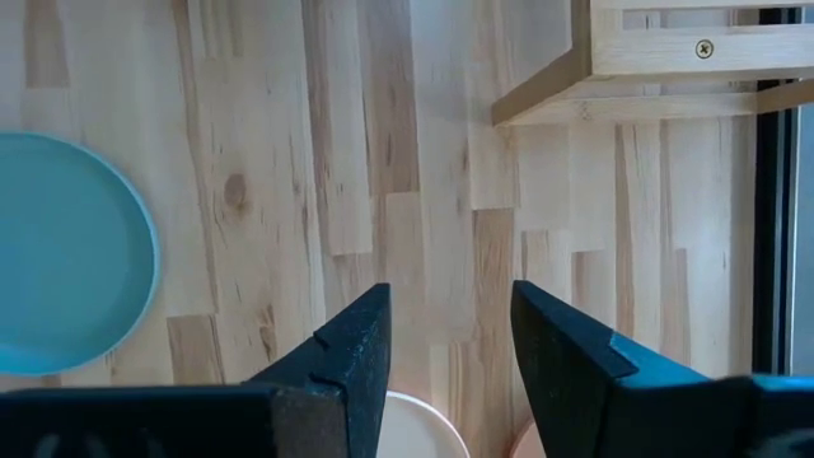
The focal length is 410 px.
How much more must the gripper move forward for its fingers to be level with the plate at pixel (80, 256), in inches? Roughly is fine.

The remaining forward travel before the fingers are even with the plate at pixel (80, 256) is 8in.

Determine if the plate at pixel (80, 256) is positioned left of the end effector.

yep

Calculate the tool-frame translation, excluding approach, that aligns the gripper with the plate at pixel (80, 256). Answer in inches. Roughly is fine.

The sideways and vertical offset from the gripper's axis to the plate at pixel (80, 256) is 11in to the left and 3in down.

